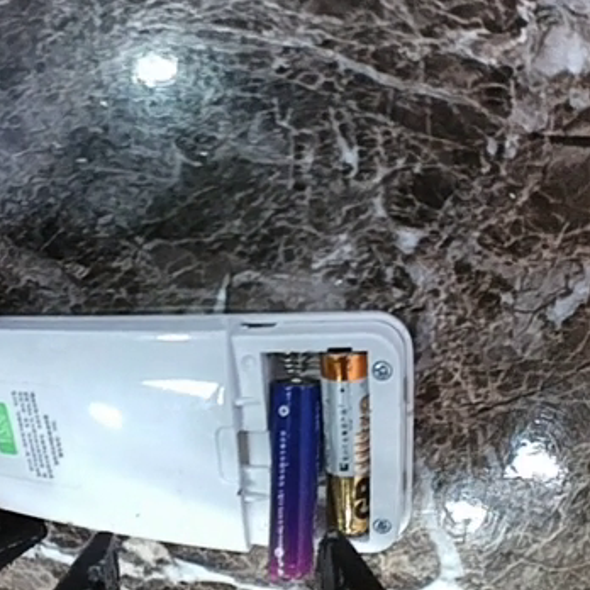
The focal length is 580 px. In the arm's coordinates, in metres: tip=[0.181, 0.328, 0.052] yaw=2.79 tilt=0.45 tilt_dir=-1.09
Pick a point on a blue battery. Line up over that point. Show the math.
Blue battery: at (294, 473)
Where the gripper would land: (259, 486)
Offset right in the image: about 0.007 m
Offset up in the image: about 0.006 m
Image right, in the arm's axes = (cos(yaw), sin(yaw)) = (cos(2.79), sin(2.79)) = (-0.939, 0.344)
Image up, in the arm's axes = (-sin(yaw), cos(yaw)) = (-0.344, -0.939)
Move = offset right * image right + offset up * image up = 0.007 * (-0.939, 0.344) + 0.006 * (-0.344, -0.939) = (-0.009, -0.003) m
Goal = tip + move = (0.181, 0.328) + (-0.009, -0.003) = (0.172, 0.325) m
Length of the move = sqrt((-0.009)^2 + (-0.003)^2) = 0.009 m
Lined up to begin with (within 0.02 m)? 0.009 < 0.02, so yes
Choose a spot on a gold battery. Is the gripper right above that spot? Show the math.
Gold battery: at (346, 439)
Where the gripper would land: (259, 486)
Offset right in the image: about 0.017 m
Offset up in the image: about 0.014 m
Image right, in the arm's axes = (cos(yaw), sin(yaw)) = (cos(2.79), sin(2.79)) = (-0.939, 0.344)
Image up, in the arm's axes = (-sin(yaw), cos(yaw)) = (-0.344, -0.939)
Move = offset right * image right + offset up * image up = 0.017 * (-0.939, 0.344) + 0.014 * (-0.344, -0.939) = (-0.021, -0.007) m
Goal = tip + move = (0.181, 0.328) + (-0.021, -0.007) = (0.160, 0.321) m
Length of the move = sqrt((-0.021)^2 + (-0.007)^2) = 0.022 m
Lined up (within 0.02 m)? 0.022 >= 0.02, so no
